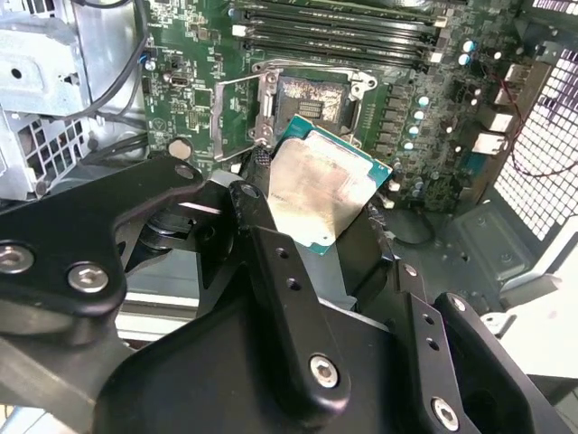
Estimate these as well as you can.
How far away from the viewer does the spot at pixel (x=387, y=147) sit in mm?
Approximately 324 mm.

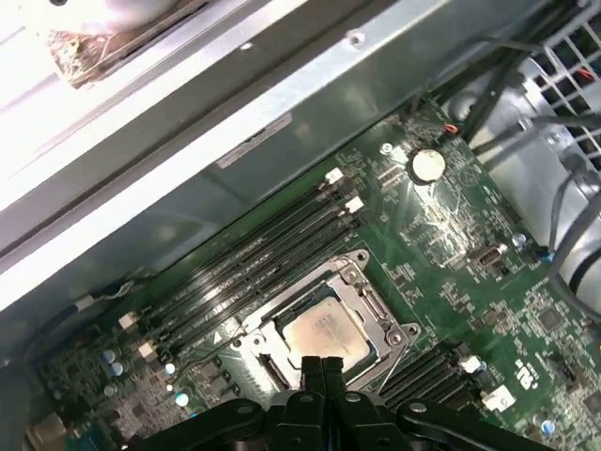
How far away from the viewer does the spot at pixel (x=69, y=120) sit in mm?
Approximately 261 mm.

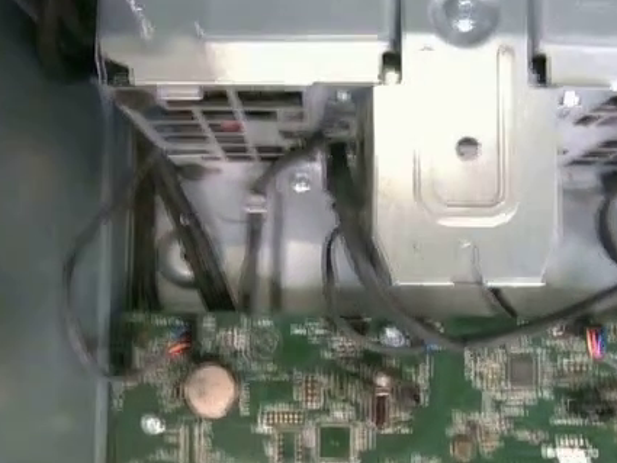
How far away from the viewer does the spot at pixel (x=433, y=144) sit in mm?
Approximately 152 mm.

